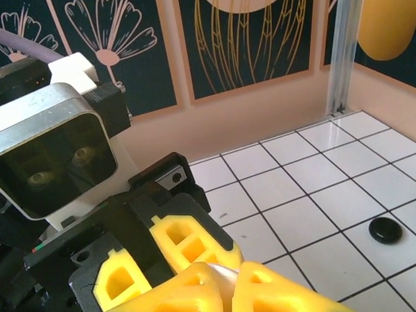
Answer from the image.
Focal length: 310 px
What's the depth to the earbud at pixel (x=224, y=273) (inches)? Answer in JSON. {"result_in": 3.2}
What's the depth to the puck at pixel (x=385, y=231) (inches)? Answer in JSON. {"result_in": 18.9}
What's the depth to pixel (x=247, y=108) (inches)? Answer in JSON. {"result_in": 30.9}
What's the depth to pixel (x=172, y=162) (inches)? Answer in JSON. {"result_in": 7.2}
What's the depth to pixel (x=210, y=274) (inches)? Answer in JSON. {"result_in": 3.2}
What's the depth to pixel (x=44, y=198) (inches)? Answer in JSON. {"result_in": 4.9}
